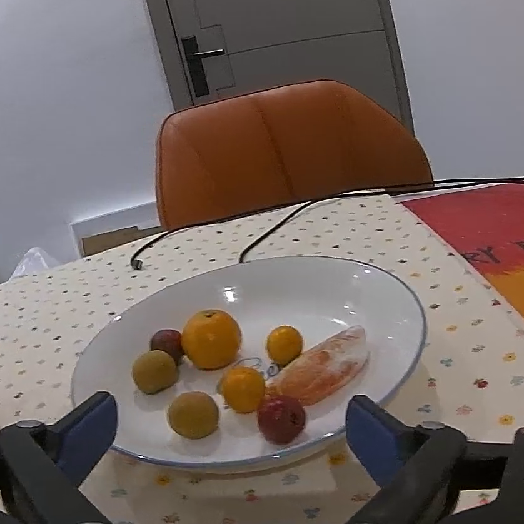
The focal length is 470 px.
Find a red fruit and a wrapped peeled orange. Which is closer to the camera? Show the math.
Red fruit: pixel (282, 419), depth ≈ 22.2 cm
Wrapped peeled orange: pixel (322, 367), depth ≈ 24.8 cm
Depths: 22.2 < 24.8
Closer: red fruit
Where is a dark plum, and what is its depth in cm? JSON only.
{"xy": [167, 342], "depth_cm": 30.8}
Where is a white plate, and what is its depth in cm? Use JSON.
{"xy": [341, 272], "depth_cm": 32.3}
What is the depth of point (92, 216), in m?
1.84
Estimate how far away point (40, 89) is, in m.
1.63
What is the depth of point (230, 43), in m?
1.58
